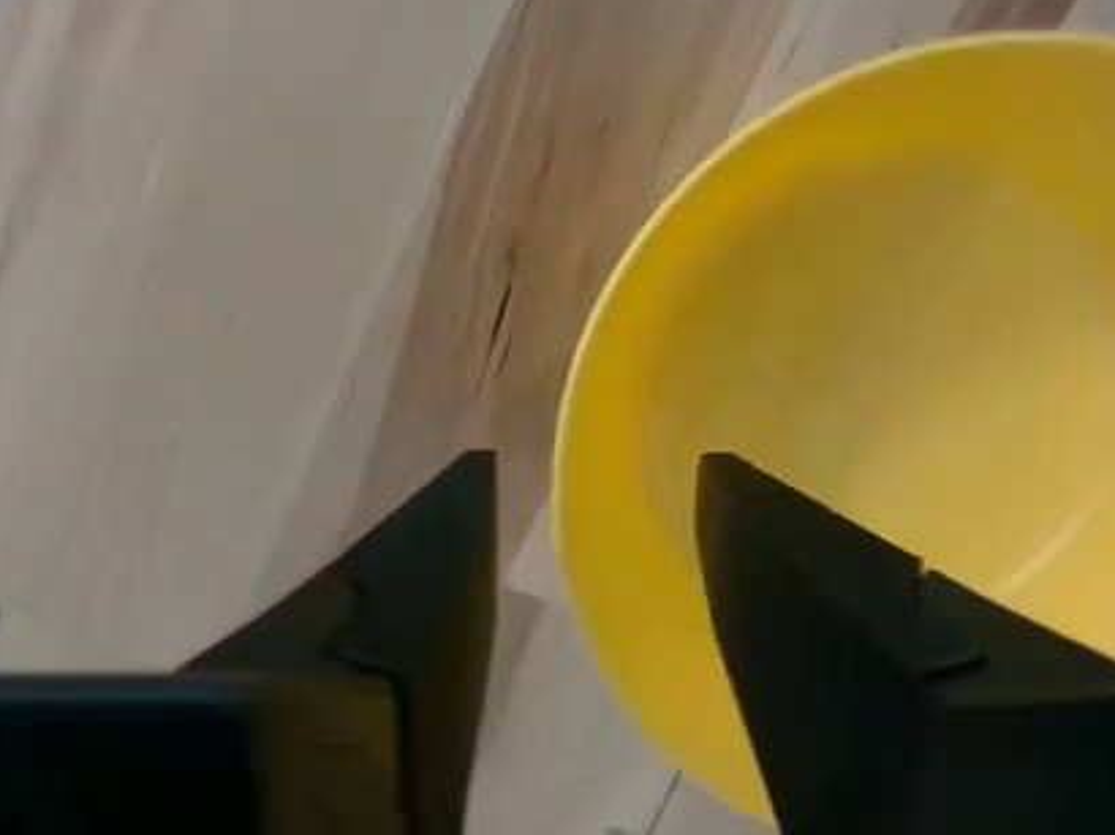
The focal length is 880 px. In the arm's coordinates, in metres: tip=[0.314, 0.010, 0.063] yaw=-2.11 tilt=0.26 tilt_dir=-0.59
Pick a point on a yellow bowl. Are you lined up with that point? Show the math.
Yellow bowl: pixel (991, 295)
Going straight down, the gripper lands at: (586, 476)
Error right in the image ~ 0.077 m
Error up in the image ~ 0.026 m
Image right, in the arm's axes = (cos(yaw), sin(yaw)) = (cos(-2.11), sin(-2.11)) = (-0.513, -0.858)
Image up, in the arm's axes = (-sin(yaw), cos(yaw)) = (0.858, -0.513)
Move = error right * image right + error up * image up = 0.077 * (-0.513, -0.858) + 0.026 * (0.858, -0.513) = (-0.017, -0.079) m
Goal = tip + move = (0.314, 0.010) + (-0.017, -0.079) = (0.297, -0.069) m
Distance to move = sqrt((-0.017)**2 + (-0.079)**2) = 0.081 m
Lined up (within 0.02 m)? 0.081 >= 0.02, so no
